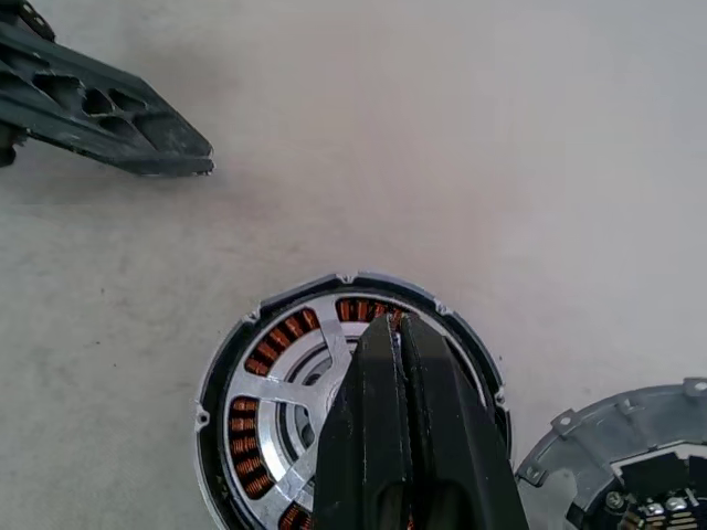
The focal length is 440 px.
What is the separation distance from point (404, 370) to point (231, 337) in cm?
5.0

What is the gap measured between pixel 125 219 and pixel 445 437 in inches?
6.26

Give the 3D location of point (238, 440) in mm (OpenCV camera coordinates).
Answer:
(-25, 41, 101)

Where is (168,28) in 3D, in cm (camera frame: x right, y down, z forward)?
(-9.8, -12.9, 23.9)

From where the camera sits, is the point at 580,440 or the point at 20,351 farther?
the point at 20,351

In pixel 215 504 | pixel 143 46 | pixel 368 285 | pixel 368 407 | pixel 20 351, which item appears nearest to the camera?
pixel 368 407

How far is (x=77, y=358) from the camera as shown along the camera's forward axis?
0.494 ft

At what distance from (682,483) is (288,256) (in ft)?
0.447

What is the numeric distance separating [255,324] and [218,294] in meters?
0.059

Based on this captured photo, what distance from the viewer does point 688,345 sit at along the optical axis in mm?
155

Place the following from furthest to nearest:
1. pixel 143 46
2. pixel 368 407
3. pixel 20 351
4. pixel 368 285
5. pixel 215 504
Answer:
pixel 143 46, pixel 20 351, pixel 368 285, pixel 215 504, pixel 368 407

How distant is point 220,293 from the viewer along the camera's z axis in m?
0.166

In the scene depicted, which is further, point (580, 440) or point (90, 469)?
point (90, 469)

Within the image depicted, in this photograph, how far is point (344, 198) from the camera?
0.613 feet

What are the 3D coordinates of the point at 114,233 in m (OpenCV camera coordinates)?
(-0.092, -0.012, 0.172)

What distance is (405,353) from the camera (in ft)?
0.263

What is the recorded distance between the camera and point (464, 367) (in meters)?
0.116

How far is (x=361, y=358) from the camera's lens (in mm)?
77

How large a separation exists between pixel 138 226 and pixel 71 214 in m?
0.027

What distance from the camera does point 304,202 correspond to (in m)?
0.185

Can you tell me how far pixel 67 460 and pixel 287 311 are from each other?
0.286 ft

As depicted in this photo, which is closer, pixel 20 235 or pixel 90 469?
pixel 90 469

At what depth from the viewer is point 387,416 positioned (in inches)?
2.62
